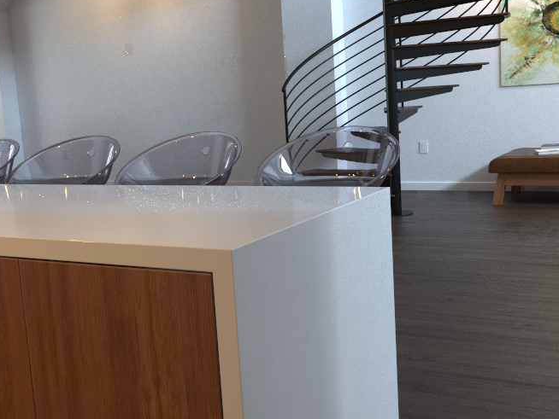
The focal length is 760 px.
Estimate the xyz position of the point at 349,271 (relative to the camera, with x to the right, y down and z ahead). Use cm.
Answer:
(19, 17, 203)

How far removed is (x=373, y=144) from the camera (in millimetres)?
2809

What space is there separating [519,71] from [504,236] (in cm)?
262

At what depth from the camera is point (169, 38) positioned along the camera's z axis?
9.51 meters

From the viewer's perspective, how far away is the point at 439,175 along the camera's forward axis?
26.8 feet

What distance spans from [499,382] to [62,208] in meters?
1.78

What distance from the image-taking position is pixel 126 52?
9.88m

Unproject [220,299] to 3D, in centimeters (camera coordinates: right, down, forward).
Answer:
(-12, 18, 154)

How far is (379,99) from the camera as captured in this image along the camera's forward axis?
8334 mm

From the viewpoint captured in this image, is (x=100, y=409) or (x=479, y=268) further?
(x=479, y=268)

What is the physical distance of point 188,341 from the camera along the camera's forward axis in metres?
1.60

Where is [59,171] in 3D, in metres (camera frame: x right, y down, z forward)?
(-1.03, -0.18, 3.49)

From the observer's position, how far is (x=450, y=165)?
809cm

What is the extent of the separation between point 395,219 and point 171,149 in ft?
12.2

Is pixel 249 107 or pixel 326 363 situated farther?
pixel 249 107

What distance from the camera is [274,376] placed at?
5.51 ft

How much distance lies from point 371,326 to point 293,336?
0.48 m

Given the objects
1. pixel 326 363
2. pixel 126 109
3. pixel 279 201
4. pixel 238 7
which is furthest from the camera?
pixel 126 109

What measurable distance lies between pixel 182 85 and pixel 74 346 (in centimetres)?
803

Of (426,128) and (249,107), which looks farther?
(249,107)

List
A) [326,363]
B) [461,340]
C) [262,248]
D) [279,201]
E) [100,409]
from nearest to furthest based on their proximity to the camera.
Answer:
[262,248] → [100,409] → [326,363] → [279,201] → [461,340]

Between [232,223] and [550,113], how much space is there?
642 cm

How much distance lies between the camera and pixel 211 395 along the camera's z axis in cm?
160
